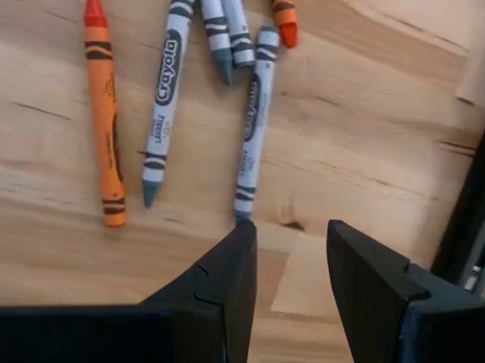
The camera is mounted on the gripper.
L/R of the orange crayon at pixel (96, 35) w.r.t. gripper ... left
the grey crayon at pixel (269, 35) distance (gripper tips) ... 0.086 m
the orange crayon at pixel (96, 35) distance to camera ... 0.125 m
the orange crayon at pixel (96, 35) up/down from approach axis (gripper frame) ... 0.061 m up
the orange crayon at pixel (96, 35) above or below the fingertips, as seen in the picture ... above
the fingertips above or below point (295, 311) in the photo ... above
